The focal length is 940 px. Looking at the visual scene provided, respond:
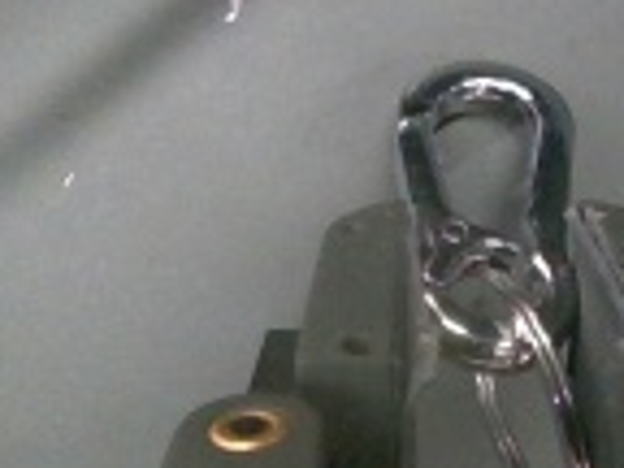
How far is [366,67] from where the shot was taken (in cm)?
13.3

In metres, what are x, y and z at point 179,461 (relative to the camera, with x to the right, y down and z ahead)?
(-0.009, 0.016, 0.070)

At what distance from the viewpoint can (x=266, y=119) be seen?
13.4cm

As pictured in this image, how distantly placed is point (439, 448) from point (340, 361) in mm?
60

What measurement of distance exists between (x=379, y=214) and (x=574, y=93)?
4.2cm

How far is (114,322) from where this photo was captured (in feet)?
0.45

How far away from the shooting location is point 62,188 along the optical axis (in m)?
0.14

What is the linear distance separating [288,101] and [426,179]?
0.108ft

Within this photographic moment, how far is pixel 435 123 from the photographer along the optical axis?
0.12 meters

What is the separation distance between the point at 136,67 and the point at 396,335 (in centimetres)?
7.0

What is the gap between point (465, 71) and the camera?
5.07 inches

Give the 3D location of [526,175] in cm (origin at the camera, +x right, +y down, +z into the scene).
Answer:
(2.6, -0.7, 11.2)

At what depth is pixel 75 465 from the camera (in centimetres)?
14.0

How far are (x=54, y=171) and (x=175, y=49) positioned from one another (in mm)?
24

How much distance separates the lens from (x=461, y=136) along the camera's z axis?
12.1 cm

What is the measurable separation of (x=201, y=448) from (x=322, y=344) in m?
0.01

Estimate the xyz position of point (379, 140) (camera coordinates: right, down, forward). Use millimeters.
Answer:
(10, -13, 133)

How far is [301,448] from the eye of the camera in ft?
0.23
